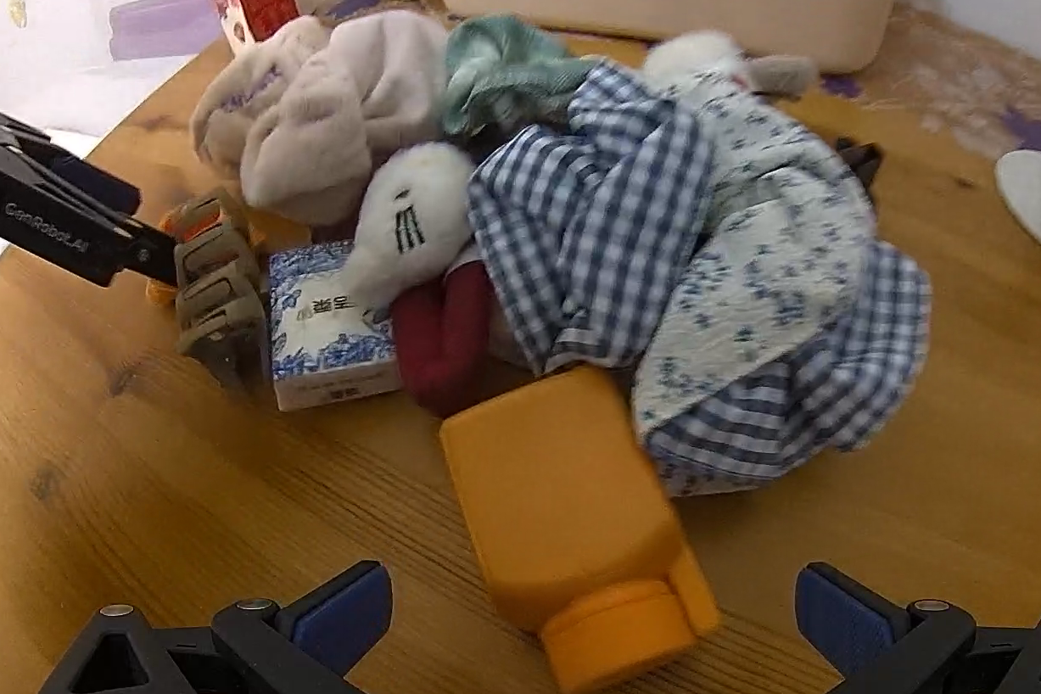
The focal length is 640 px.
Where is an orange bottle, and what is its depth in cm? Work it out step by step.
Position in the image: (575, 531)
Edges: (483, 574), (663, 492)
Size in pixels = √((663 - 483)² + (574 - 492)²) = 198 px
Real size ≈ 4.5 cm
Distance = focal length · real size / size in pixels = 640 · 4.5 / 198 = 14.5 cm
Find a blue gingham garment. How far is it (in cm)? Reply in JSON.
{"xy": [585, 221], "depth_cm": 14.2}
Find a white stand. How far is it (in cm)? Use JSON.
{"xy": [1028, 176], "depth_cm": 25.3}
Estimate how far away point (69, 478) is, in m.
0.196
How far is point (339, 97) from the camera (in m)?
0.179
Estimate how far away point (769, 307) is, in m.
0.138
